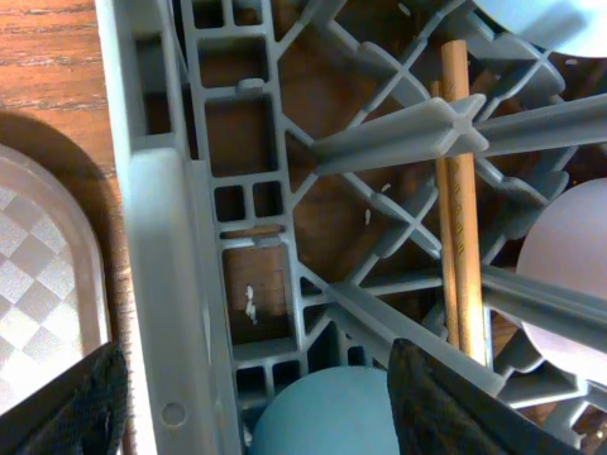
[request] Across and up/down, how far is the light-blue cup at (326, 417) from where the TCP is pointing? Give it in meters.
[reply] right 0.025, down 0.038
